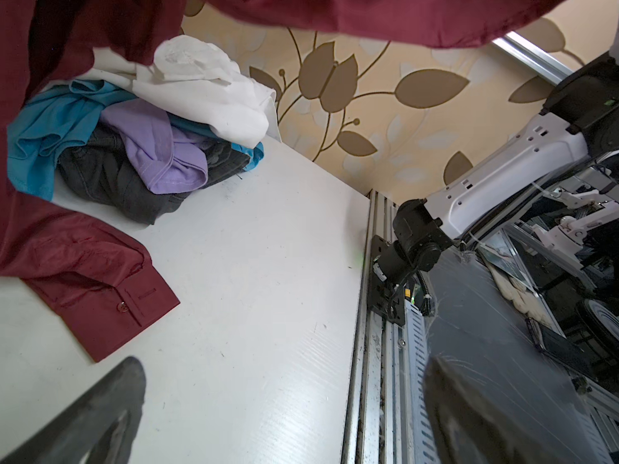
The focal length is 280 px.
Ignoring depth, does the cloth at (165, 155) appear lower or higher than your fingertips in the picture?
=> higher
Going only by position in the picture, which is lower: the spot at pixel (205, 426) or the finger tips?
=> the spot at pixel (205, 426)
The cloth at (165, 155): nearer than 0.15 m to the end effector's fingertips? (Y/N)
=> N
